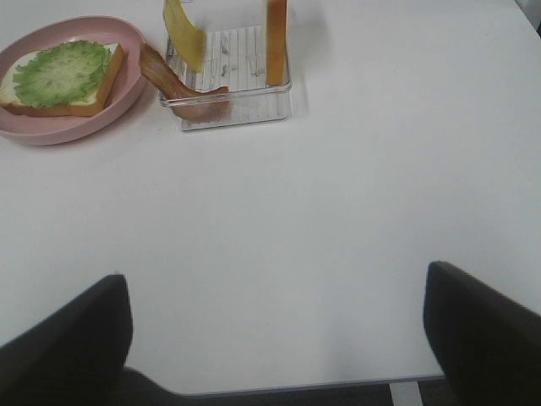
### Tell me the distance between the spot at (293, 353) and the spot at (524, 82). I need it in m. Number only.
0.354

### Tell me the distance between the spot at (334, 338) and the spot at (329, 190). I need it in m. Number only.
0.132

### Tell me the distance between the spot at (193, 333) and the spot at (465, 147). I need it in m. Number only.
0.293

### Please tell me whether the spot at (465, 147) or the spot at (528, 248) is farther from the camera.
spot at (465, 147)

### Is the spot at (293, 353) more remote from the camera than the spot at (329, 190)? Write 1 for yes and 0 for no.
0

